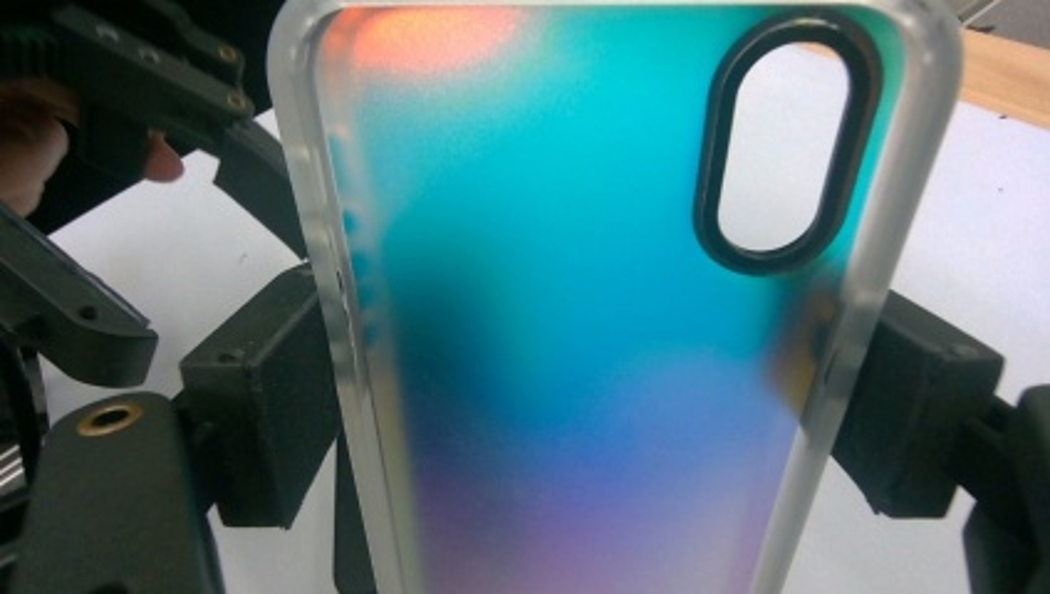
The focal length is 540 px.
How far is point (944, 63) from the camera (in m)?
0.064
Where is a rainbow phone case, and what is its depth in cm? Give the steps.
Location: (588, 355)
Edges: (324, 299), (883, 296)
Size in the image = √((883 − 324)² + (299 − 296)²) = 559 px
True size ≈ 8.2 cm
Distance = focal length × true size ÷ size in the image = 540 × 8.2 ÷ 559 = 7.9 cm
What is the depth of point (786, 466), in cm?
9.2
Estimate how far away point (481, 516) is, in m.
0.101
